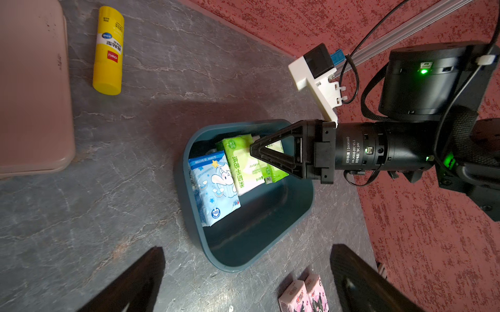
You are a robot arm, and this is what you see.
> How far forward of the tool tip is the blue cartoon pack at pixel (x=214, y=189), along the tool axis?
4.0 inches.
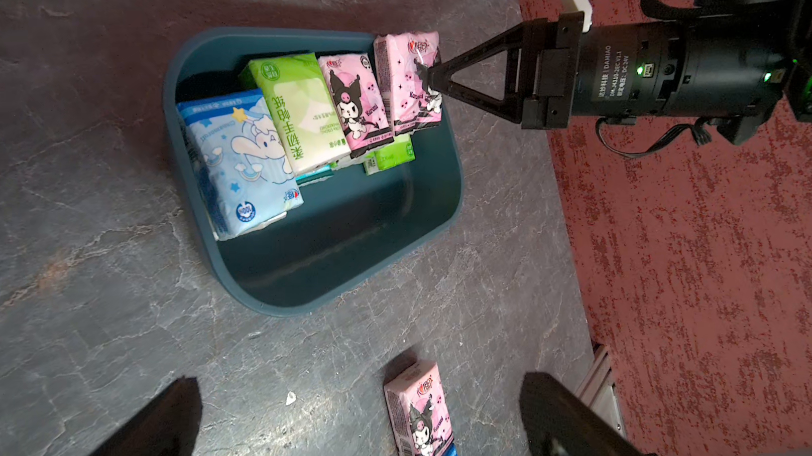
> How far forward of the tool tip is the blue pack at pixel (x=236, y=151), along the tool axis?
4.7 inches.
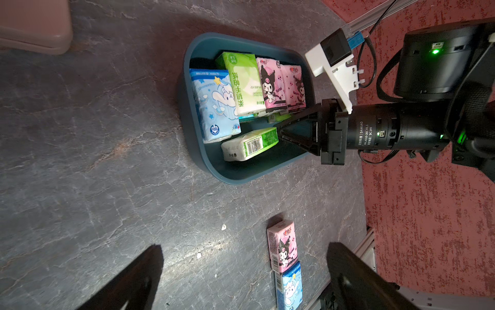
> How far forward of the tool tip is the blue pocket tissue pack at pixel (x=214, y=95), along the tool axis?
5.4 inches.
